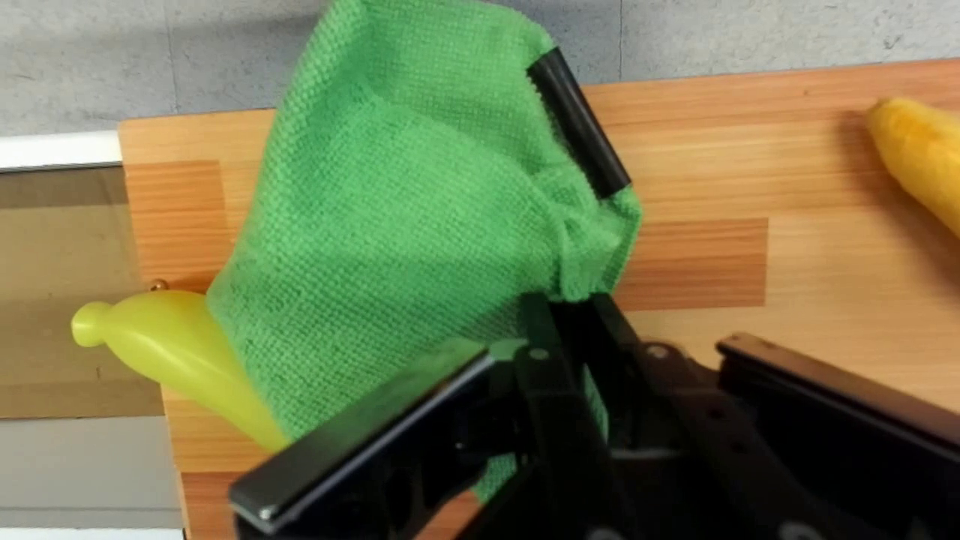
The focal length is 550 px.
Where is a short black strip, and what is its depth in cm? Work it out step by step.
Position in the image: (580, 123)
Opposite edges: (540, 58), (614, 192)
Size in the image = sqrt((614 - 540)**2 + (192 - 58)**2) = 153 px
Real size ~ 4.7 cm
Distance from the camera = focal length * real size / size in the image = 550 * 4.7 / 153 = 16.9 cm
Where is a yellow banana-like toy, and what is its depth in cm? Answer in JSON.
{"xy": [179, 337], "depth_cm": 18.7}
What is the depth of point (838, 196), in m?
0.175
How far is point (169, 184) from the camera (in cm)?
20.1
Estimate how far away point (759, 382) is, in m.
0.117
